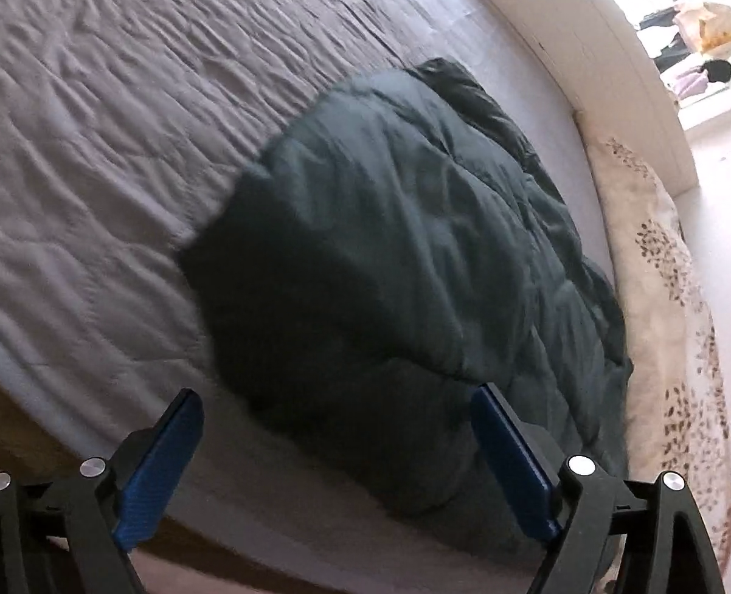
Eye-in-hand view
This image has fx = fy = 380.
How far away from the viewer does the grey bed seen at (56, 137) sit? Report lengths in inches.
5 in.
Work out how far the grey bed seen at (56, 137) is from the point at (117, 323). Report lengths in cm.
10 cm.
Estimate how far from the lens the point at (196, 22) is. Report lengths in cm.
19 cm.
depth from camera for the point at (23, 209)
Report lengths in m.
0.10 m.
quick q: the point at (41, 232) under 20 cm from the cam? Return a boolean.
True
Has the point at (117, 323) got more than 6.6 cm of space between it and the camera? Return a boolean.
True
